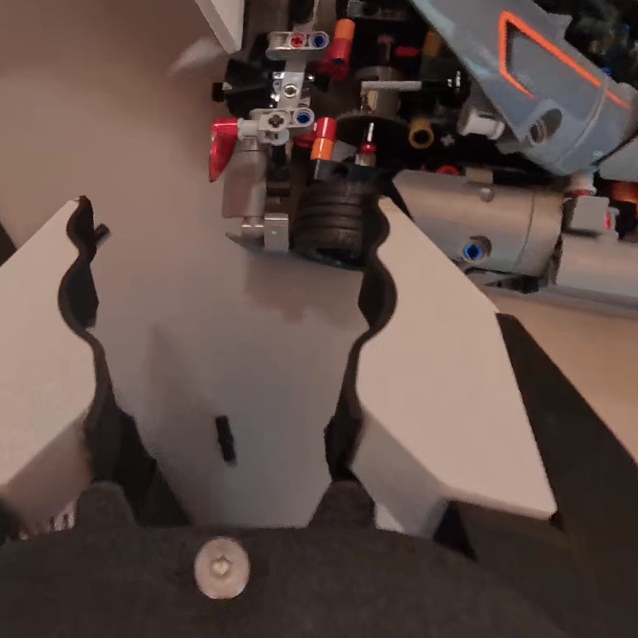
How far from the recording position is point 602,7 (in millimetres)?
116

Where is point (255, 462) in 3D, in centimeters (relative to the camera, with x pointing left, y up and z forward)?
(2.7, -5.2, 19.1)

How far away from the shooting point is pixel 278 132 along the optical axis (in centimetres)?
14.0

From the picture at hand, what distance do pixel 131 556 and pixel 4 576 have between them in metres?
0.013

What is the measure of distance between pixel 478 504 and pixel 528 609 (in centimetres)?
1.3

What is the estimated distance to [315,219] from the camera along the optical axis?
15.1 centimetres

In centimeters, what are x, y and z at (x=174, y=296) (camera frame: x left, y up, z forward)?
(6.2, 1.1, 19.2)

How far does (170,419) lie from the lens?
190 millimetres

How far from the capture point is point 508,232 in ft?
0.469

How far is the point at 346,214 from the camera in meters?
0.149

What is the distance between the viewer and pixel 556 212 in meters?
0.144

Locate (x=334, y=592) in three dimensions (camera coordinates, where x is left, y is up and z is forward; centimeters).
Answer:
(0.0, -2.7, 5.4)

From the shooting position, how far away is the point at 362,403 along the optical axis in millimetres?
78

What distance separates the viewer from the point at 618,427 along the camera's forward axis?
0.643ft
